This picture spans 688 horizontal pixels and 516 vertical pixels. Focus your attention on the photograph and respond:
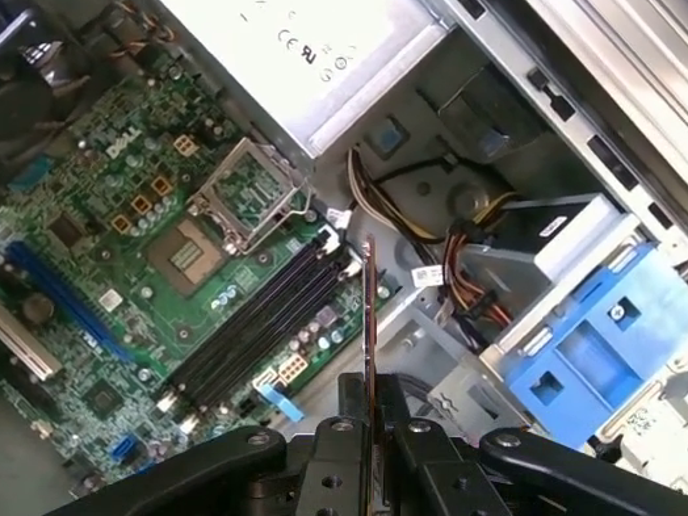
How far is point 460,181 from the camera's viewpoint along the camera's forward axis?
369 millimetres

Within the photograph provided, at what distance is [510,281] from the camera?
28.2cm

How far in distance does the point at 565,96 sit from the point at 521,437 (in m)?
0.147

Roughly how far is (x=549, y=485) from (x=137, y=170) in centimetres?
32.1

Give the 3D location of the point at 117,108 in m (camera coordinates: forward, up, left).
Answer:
(0.341, 0.100, 0.152)

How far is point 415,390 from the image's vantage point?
367 mm

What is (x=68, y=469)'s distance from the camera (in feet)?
1.145

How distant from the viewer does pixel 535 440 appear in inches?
4.43

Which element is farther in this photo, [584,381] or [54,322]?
[54,322]

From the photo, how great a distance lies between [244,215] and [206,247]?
0.033 meters

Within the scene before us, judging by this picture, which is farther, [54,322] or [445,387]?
[54,322]

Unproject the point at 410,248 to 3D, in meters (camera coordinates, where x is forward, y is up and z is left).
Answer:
(0.369, 0.007, -0.047)

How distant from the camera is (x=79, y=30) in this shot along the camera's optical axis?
0.273 meters

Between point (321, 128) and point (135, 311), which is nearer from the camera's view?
point (321, 128)

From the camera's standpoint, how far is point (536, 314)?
21.2 cm

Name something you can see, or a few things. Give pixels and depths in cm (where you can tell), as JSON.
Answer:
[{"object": "blue drive bracket", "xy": [595, 336], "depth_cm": 21.6}, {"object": "ram", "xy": [368, 323]}]

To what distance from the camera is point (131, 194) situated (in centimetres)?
34.6

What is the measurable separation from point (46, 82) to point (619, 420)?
1.008 ft
